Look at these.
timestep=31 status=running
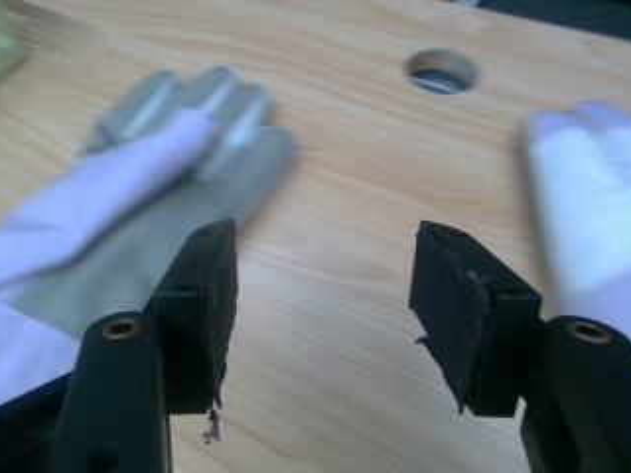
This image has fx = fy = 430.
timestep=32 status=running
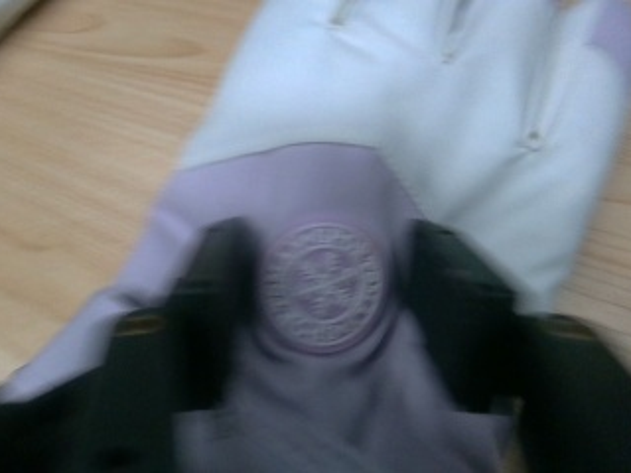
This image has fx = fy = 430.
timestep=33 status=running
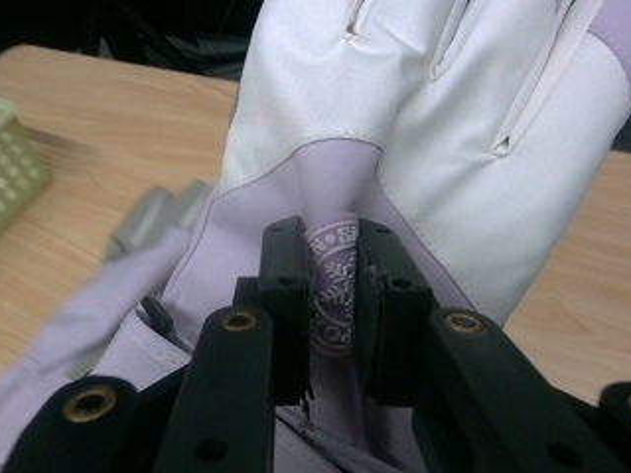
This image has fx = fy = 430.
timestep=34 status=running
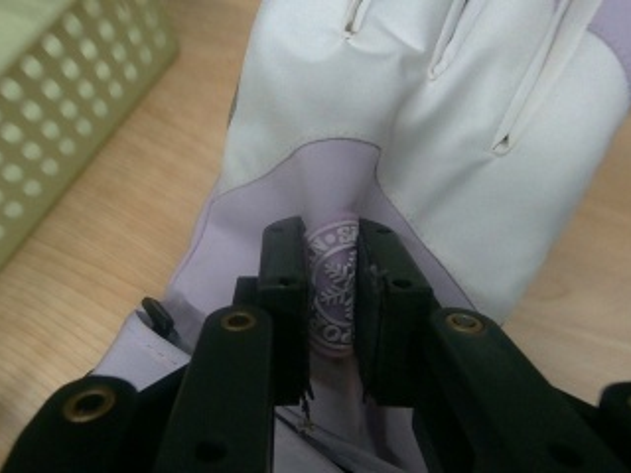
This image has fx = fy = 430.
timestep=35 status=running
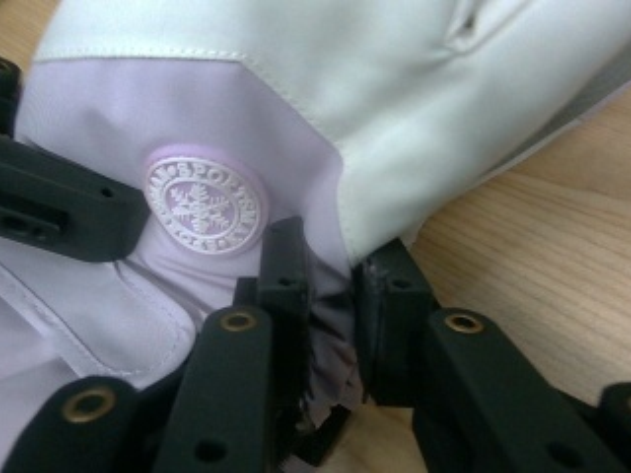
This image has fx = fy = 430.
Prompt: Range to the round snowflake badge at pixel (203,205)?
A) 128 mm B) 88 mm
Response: B

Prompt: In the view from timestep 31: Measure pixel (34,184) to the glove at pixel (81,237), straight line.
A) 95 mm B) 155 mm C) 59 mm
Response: A

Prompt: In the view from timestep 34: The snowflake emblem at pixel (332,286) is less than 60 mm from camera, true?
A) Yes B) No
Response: B

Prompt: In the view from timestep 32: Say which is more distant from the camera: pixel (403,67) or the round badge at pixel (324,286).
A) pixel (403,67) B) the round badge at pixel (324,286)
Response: A

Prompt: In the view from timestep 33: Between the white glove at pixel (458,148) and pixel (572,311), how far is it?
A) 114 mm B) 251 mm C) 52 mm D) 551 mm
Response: B

